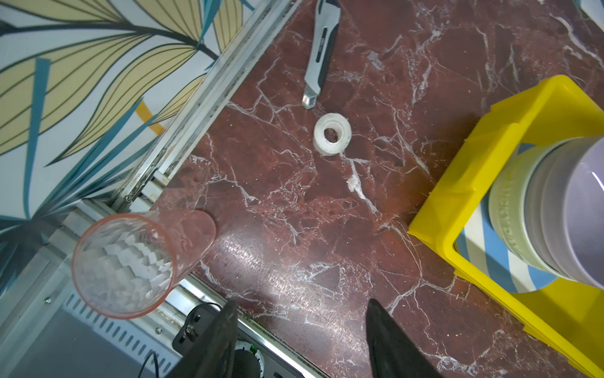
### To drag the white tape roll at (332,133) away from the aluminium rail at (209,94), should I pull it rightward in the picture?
yes

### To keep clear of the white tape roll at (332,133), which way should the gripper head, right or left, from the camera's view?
left

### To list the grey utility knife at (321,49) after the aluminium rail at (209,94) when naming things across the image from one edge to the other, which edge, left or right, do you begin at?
left

